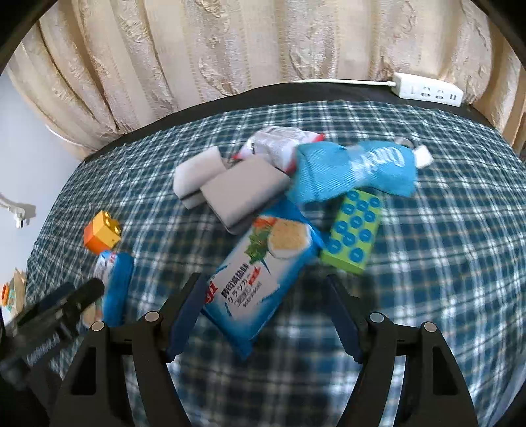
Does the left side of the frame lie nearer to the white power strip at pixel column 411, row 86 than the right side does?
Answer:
no
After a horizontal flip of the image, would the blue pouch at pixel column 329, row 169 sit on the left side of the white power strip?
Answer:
no
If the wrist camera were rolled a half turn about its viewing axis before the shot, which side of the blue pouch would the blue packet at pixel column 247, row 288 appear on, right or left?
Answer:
right
